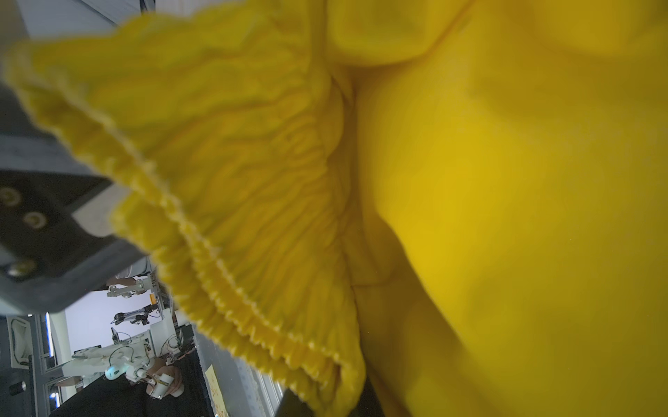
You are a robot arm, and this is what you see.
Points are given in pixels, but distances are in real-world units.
What is the direct line distance between the point at x=468, y=80 and the point at x=505, y=76? Use a full sentence. -> The estimated distance from the point at x=505, y=76 to the point at x=468, y=80 is 8mm.
What is the direct line distance between the point at x=309, y=401 and the point at x=207, y=330? Use a full sentence. -> The estimated distance from the point at x=207, y=330 to the point at x=309, y=401 is 34mm.
What is the direct line distance between the point at x=360, y=391 and the point at x=452, y=26? Use a full sentence. -> The estimated distance from the point at x=452, y=26 to the point at x=360, y=391 is 92mm.
Need depth of the point at x=360, y=391 from the camera. Use a full sentence. -> The depth of the point at x=360, y=391 is 67mm.
The point at x=452, y=26 is how far from the camera? Use a full sentence. -> The point at x=452, y=26 sits 55mm from the camera.
depth from camera for the point at x=360, y=376
Use a full sentence. -> In camera coordinates, the point at x=360, y=376 has a depth of 68mm.
So how far away from us is the point at x=468, y=80 in this picture? Use a full sentence. -> As far as I can tell, the point at x=468, y=80 is 55mm from the camera.
